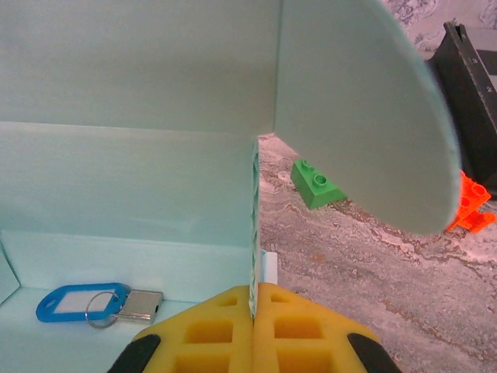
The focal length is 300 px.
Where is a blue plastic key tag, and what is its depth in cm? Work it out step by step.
Position in the image: (90, 302)
Edge pixels: (38, 305), (125, 300)
Size in the image = sqrt((125 - 38)^2 + (305 - 300)^2) = 87 px
True size: about 4.7 cm
Depth = focal length * true size / size in the image = 300 * 4.7 / 87 = 16.2 cm
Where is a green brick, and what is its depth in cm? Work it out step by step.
Position in the image: (318, 192)
Edge pixels: (292, 170), (328, 202)
Size in the image = sqrt((328 - 292)^2 + (202 - 170)^2) = 48 px
True size: about 3.5 cm
Depth = focal length * true size / size in the image = 300 * 3.5 / 48 = 21.9 cm
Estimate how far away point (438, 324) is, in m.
0.174
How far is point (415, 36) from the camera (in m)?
0.354
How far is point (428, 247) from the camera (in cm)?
20.2
